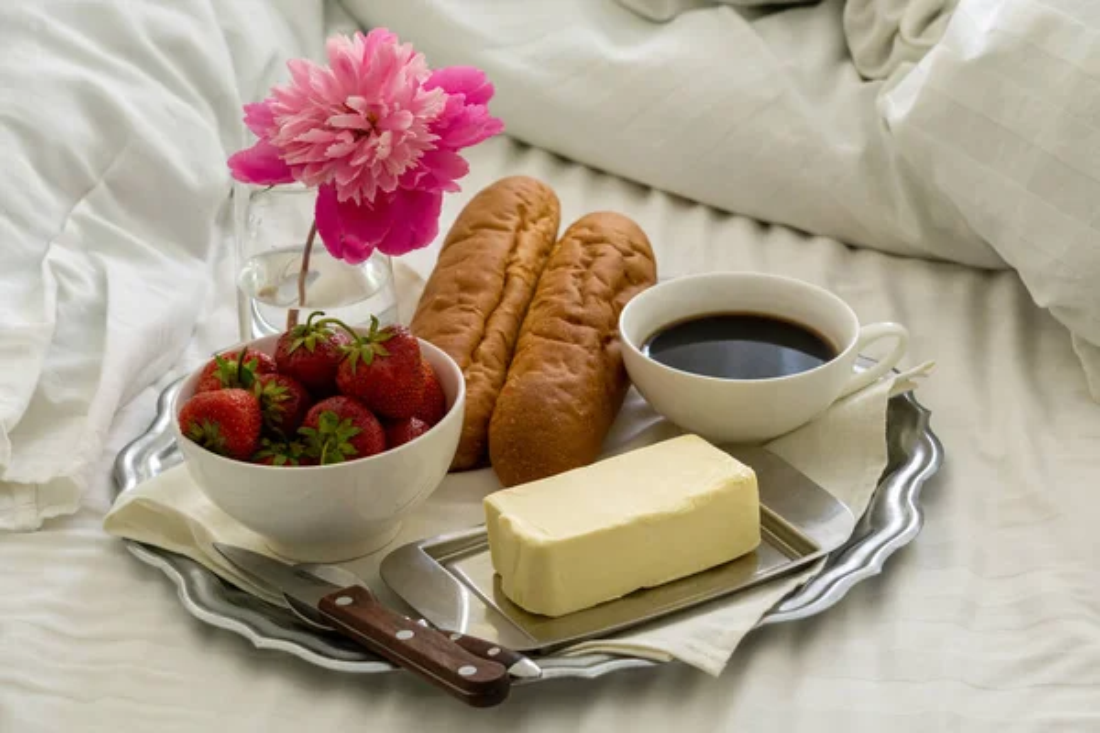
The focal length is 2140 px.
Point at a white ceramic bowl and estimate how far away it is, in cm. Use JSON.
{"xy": [330, 490], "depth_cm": 87.9}
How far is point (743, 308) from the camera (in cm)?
104.3
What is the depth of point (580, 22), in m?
1.315
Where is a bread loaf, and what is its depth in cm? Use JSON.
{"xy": [488, 294], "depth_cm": 105.0}
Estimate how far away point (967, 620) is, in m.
0.888
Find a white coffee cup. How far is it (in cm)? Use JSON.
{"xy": [748, 394], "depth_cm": 96.4}
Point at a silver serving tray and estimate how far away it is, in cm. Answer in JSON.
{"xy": [334, 653], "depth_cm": 85.8}
